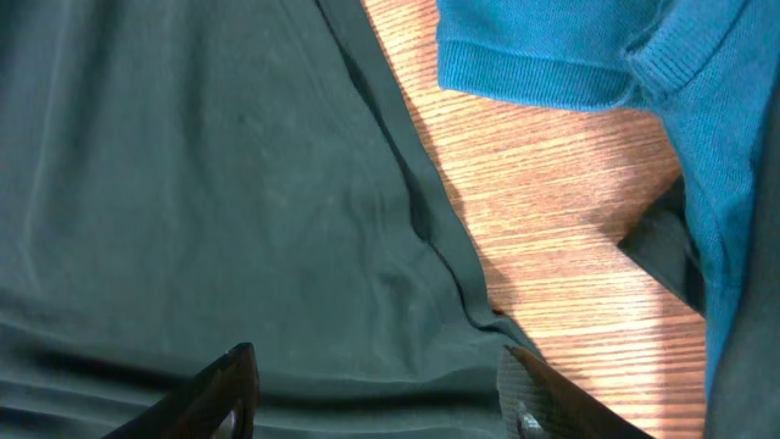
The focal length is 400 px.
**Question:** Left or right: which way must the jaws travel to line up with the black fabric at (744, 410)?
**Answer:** right

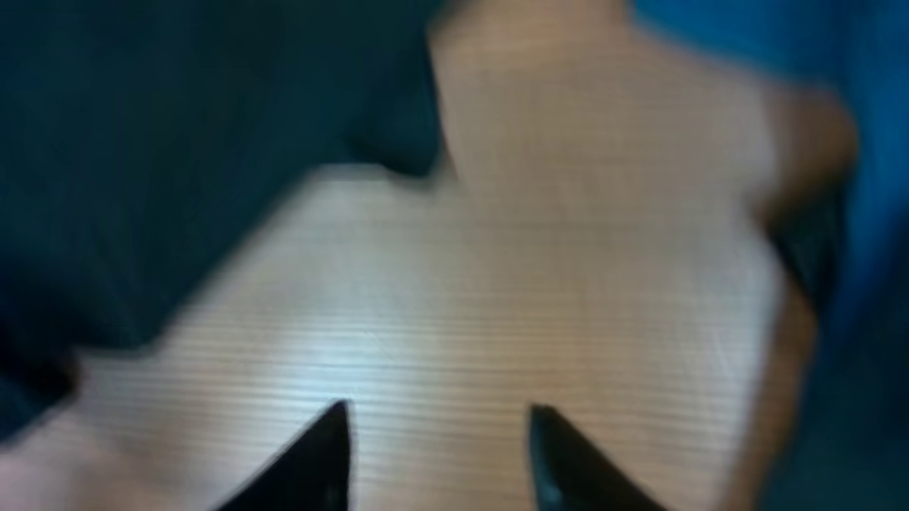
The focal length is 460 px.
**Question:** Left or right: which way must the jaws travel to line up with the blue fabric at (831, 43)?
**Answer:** right

